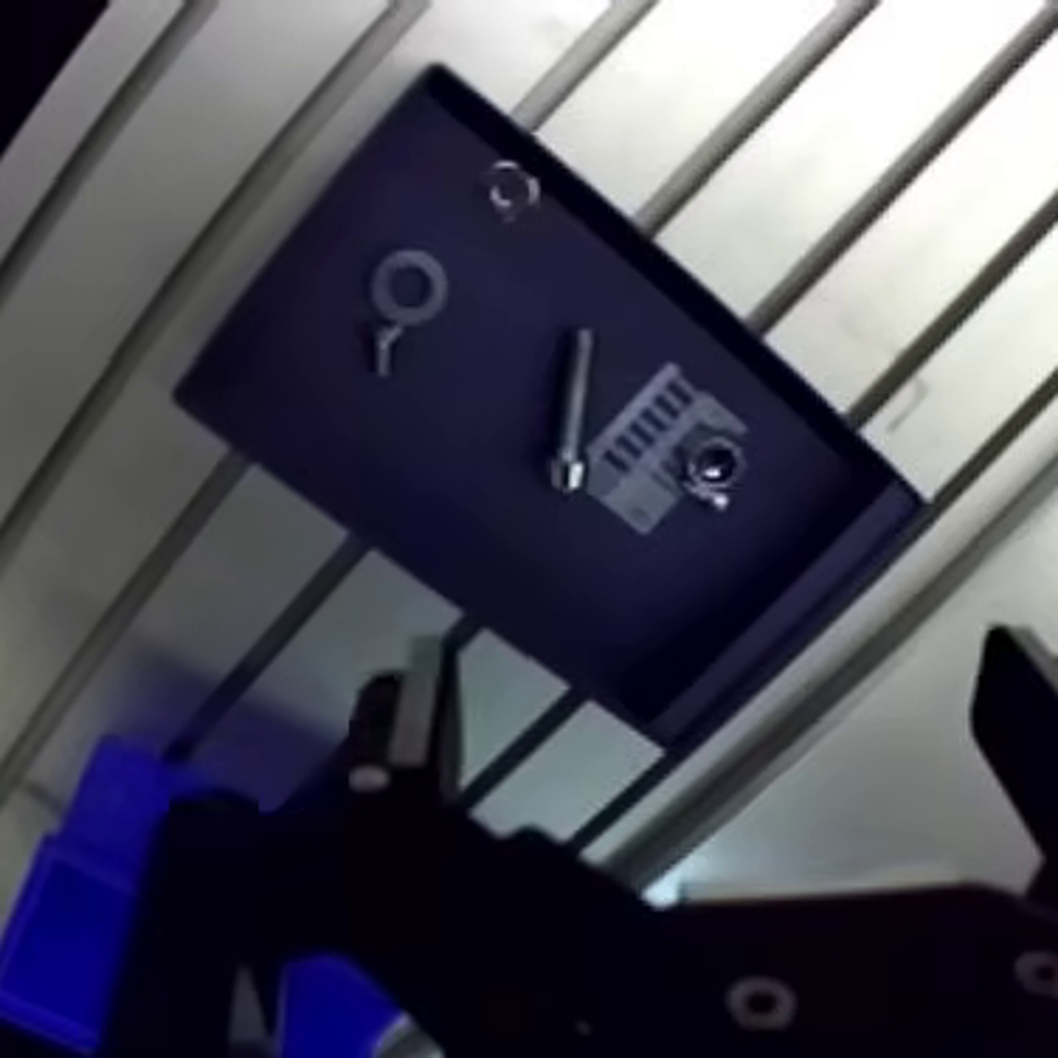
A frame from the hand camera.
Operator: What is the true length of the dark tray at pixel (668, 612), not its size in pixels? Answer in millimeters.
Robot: Tip to tip, the dark tray at pixel (668, 612) measures about 214mm.
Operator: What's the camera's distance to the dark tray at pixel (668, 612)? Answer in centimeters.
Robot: The estimated depth of the dark tray at pixel (668, 612) from the camera is 37.9cm.
